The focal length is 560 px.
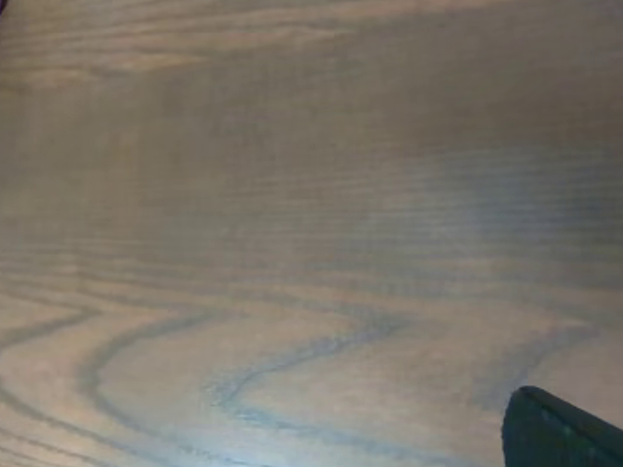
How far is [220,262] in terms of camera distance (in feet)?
1.09

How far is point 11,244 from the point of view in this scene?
0.39 m

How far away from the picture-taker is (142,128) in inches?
15.00

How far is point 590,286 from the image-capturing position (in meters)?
0.28

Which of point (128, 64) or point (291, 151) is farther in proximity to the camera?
point (128, 64)

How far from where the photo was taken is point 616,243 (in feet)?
0.92

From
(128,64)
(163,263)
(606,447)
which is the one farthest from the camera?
(128,64)

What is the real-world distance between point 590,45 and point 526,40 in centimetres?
3.0

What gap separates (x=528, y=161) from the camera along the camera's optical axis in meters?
0.30

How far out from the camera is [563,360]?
0.27 m

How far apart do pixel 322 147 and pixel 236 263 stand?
3.36 inches

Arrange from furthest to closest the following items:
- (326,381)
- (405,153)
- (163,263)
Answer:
(163,263) > (405,153) > (326,381)

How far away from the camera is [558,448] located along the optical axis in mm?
86

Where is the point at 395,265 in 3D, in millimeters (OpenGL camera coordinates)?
(42, -17, -304)

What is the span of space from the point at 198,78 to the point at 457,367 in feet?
0.80

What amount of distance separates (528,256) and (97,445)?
261mm

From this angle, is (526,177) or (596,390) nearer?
(596,390)

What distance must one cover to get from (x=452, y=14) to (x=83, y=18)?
28.6 cm

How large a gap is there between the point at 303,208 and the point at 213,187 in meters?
0.06

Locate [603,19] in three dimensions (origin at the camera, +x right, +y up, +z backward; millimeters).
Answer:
(146, 109, -311)

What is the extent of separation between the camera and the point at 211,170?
0.35 metres

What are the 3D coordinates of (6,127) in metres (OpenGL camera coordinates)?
(-0.250, 0.088, -0.426)

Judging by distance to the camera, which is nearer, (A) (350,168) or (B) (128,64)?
(A) (350,168)
